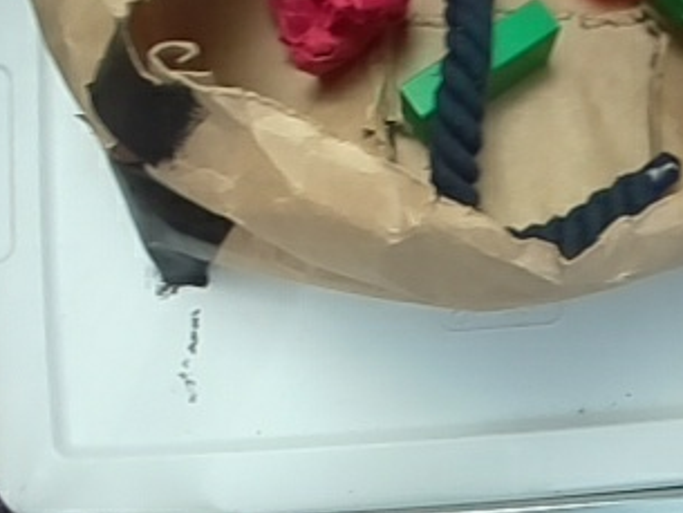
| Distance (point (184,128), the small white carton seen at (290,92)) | No small white carton visible |
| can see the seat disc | No |
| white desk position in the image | (507,404) |
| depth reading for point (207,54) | 0.309m |
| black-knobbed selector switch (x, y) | Not in frame |
